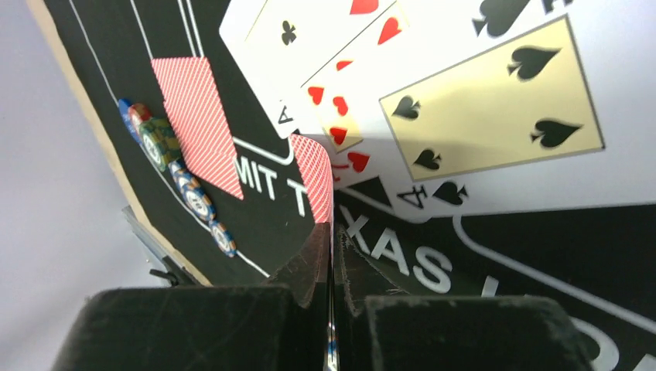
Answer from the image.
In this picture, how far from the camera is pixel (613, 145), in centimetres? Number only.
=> 7.8
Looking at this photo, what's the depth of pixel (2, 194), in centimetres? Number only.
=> 54.0
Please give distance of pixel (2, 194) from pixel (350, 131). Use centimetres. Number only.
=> 67.9
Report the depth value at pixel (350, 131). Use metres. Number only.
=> 0.136
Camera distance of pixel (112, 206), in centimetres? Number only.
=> 67.3
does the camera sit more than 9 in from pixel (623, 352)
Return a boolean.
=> False
